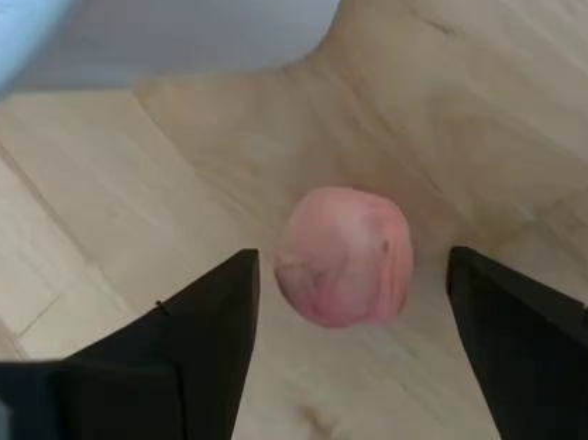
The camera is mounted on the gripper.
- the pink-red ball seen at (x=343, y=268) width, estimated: 31 millimetres.
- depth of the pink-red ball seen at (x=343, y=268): 99 millimetres.
